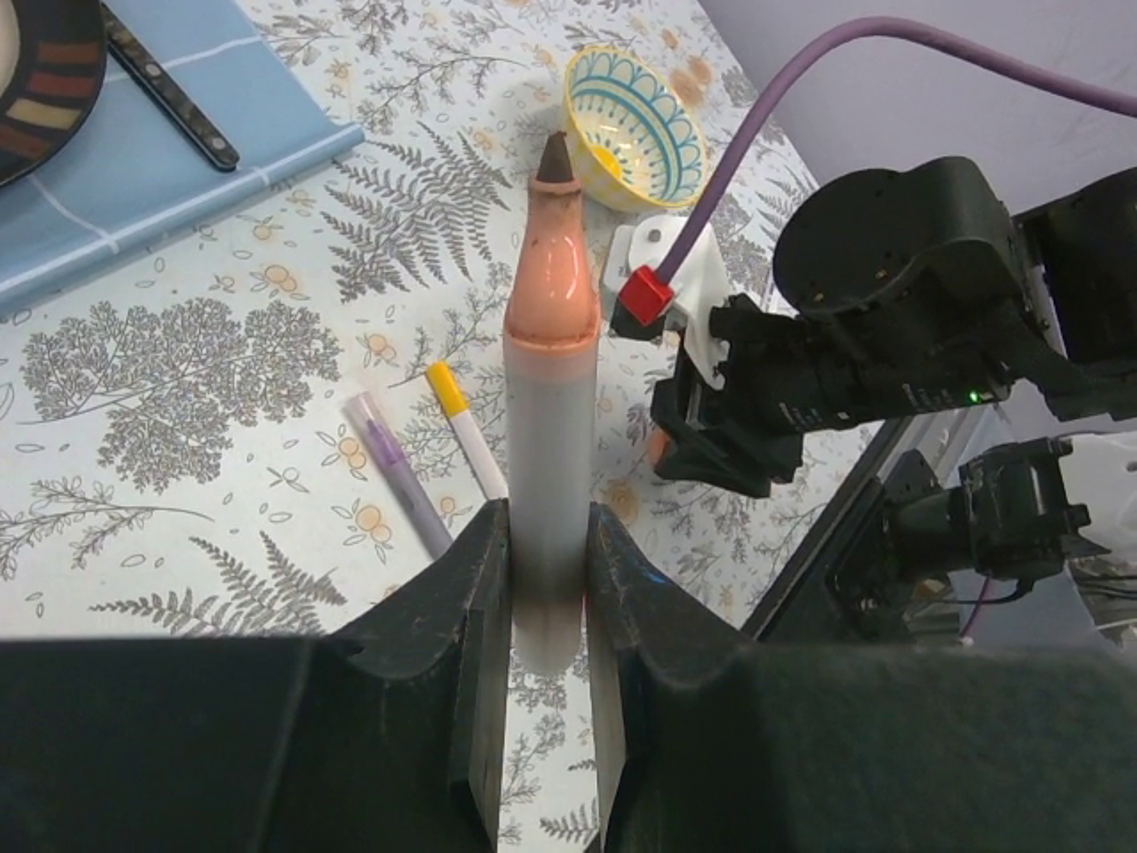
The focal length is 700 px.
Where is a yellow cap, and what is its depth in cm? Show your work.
Position in the image: (439, 377)
Endpoints: (434, 363), (458, 412)
Span in the image = √((458 − 434)² + (412 − 363)²) = 55 px
True span ≈ 3.0 cm
Distance = focal length × true span / span in the image = 700 × 3.0 / 55 = 38.2 cm
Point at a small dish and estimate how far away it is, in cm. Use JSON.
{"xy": [636, 150], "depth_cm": 51.9}
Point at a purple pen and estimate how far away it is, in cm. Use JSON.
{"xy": [361, 409], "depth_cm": 34.4}
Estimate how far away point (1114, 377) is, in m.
0.244
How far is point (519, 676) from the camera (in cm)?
35.5
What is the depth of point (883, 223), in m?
0.239
